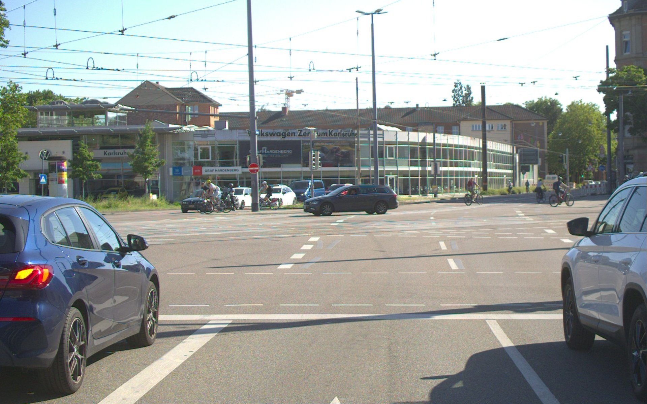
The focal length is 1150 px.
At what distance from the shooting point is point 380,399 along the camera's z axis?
852cm

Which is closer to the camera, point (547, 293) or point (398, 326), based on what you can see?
point (398, 326)

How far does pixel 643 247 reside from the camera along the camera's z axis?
8418mm

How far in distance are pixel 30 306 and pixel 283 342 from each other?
4133 millimetres

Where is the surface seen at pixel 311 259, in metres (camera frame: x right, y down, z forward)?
(-0.21, 1.30, 24.64)

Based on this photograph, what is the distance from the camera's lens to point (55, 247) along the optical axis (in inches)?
327

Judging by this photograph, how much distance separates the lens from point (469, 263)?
23496 millimetres

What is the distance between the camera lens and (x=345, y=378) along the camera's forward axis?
9.35m

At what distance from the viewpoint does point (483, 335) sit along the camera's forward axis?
1226 cm

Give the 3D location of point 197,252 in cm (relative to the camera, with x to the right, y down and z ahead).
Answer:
(-283, 125, 2650)

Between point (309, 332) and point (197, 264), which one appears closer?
point (309, 332)

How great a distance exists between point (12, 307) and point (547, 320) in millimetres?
7540

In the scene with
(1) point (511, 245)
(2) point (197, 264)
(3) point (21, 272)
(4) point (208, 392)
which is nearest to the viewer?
(3) point (21, 272)

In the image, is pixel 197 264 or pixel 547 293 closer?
pixel 547 293

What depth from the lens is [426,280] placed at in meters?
19.3

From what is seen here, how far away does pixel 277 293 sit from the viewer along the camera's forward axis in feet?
54.9

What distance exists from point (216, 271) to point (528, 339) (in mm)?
10333

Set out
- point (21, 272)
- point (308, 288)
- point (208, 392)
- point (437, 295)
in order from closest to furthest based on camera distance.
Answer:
point (21, 272)
point (208, 392)
point (437, 295)
point (308, 288)

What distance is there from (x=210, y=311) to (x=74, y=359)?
615cm

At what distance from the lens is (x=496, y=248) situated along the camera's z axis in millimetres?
27832

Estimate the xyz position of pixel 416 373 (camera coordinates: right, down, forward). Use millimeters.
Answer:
(796, 1473, 9717)

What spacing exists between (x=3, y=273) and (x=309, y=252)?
63.1ft

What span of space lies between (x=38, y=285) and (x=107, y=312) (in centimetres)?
105
